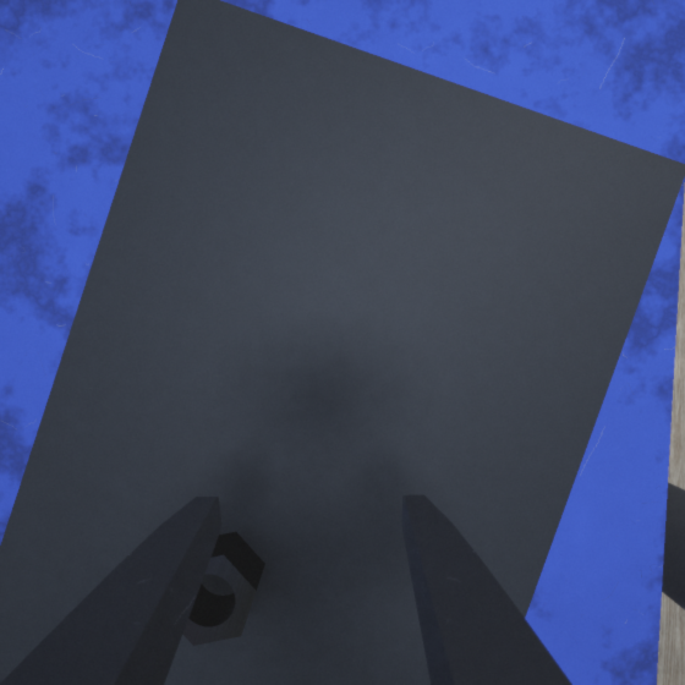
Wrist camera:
- distance from camera to the surface at (485, 502): 19.0 centimetres
- sensor-to-nut located at (218, 608) distance: 18.2 centimetres
- the surface at (527, 263) distance from viewpoint: 18.7 centimetres
- depth of the surface at (261, 633): 19.1 centimetres
